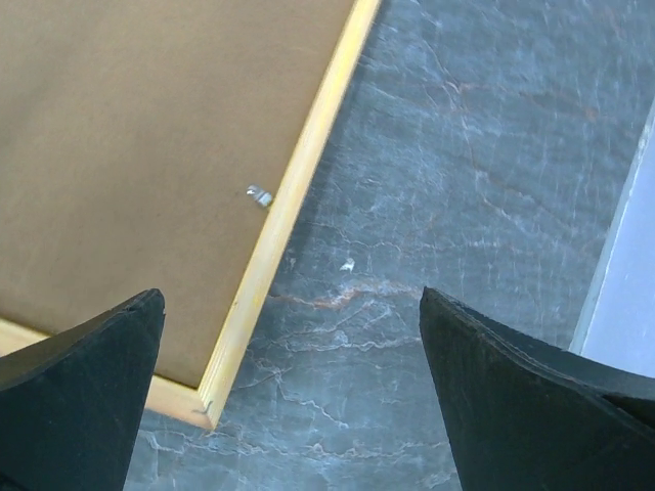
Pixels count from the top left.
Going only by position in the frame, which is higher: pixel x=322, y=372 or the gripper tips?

The gripper tips

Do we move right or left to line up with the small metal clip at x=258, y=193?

Left

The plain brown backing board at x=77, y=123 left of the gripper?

Yep

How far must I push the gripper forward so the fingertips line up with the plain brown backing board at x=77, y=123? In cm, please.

14.3 centimetres

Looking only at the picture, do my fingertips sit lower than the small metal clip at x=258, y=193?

Yep

